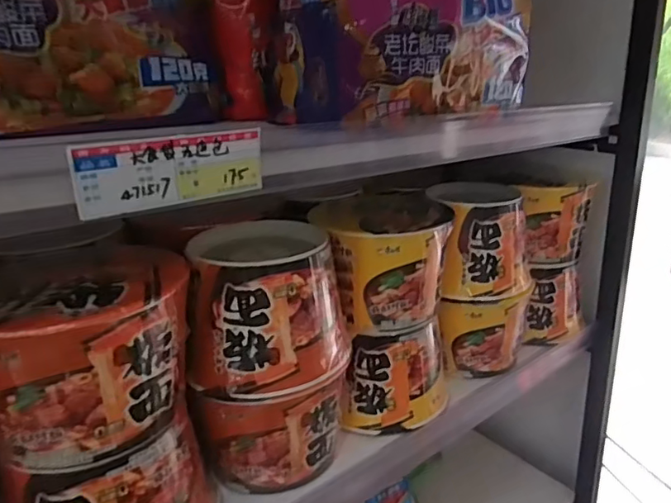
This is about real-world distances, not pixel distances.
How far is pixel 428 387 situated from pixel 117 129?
37.7 cm

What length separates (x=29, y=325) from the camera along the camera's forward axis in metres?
0.35

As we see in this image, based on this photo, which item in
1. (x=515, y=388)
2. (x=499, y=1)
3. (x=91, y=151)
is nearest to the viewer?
(x=91, y=151)

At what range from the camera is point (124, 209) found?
0.33m

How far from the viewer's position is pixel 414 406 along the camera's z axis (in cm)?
56.3

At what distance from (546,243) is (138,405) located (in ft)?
1.60

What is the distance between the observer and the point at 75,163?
0.31 metres

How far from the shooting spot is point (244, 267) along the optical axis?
444 mm

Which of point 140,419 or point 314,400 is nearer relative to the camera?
point 140,419

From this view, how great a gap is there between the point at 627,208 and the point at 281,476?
0.53m

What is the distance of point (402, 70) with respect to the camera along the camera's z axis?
0.43m

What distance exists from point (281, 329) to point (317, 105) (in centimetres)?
17.9

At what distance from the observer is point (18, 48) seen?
41.1 cm

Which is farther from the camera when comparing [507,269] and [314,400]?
[507,269]

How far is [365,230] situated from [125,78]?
0.23 metres

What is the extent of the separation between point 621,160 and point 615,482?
5.062 feet

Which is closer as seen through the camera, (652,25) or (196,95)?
(196,95)

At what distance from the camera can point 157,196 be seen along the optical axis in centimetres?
33.6

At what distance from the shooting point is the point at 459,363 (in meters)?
0.62

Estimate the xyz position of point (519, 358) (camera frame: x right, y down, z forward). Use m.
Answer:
(0.231, 0.134, 0.651)

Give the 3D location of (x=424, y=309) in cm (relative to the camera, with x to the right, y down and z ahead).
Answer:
(9.0, 5.8, 53.2)

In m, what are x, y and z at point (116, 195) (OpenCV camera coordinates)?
(-0.116, -0.031, 0.323)

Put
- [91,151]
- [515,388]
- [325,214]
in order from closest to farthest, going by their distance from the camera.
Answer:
[91,151] → [325,214] → [515,388]
